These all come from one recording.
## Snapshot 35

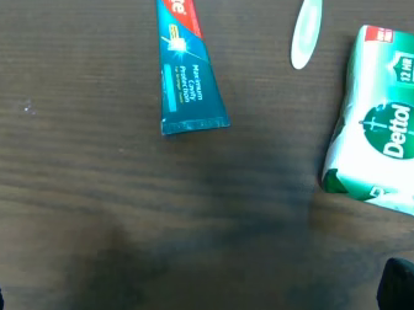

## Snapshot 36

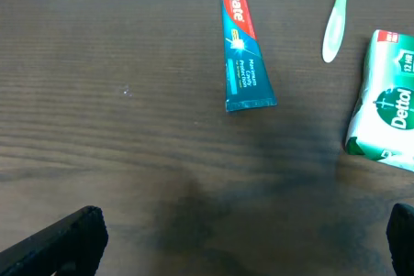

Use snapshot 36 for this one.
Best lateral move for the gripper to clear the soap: left.
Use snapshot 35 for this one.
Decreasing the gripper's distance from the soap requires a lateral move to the right.
